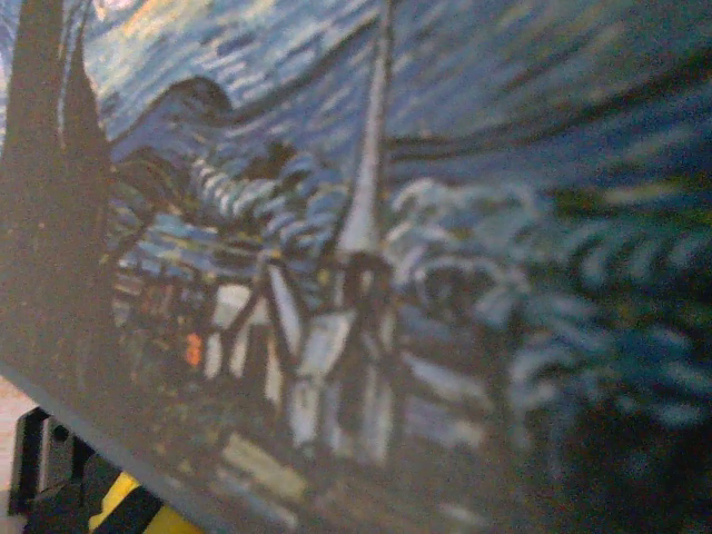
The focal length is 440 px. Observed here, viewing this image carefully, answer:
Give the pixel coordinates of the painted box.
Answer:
(445, 223)

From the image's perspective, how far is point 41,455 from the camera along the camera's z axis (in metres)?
0.14
